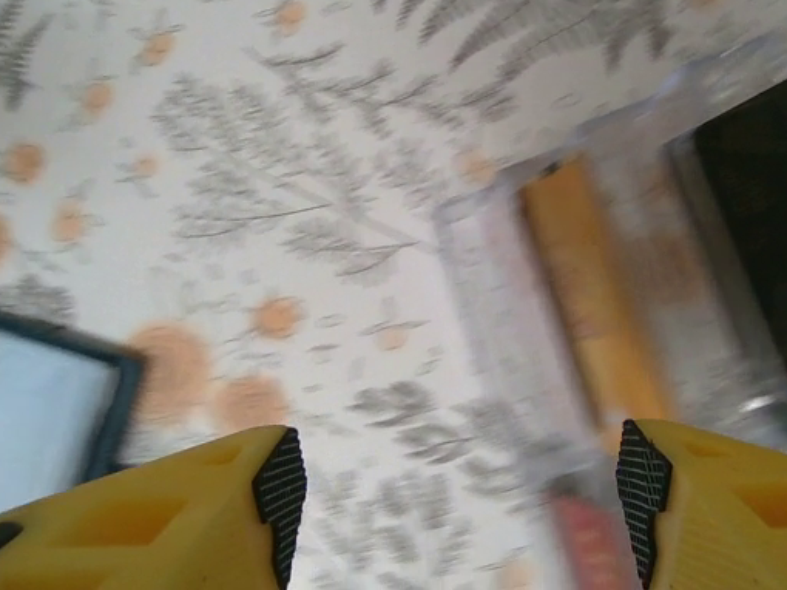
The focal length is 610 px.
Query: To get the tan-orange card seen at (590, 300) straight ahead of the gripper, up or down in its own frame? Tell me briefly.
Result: The gripper should go down.
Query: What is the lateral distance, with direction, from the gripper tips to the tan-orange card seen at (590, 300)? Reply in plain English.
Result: 4.0 centimeters right to line up with the tan-orange card seen at (590, 300).
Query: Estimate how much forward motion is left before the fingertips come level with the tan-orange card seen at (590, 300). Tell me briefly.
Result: Something like 8.1 centimeters.
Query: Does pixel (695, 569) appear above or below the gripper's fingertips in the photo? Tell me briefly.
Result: In the photo, pixel (695, 569) is below the gripper's fingertips.
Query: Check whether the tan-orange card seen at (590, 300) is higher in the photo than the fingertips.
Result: Yes.
